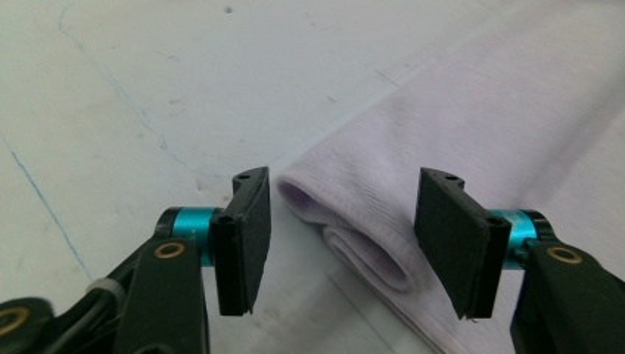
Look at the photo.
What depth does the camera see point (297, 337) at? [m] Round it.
Roughly 0.12m.
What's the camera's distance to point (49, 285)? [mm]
119mm.
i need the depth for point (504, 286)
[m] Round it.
Roughly 0.14m.
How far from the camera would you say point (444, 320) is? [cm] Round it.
About 13cm.
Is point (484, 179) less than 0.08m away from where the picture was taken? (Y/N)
N
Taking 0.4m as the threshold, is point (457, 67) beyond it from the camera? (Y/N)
N
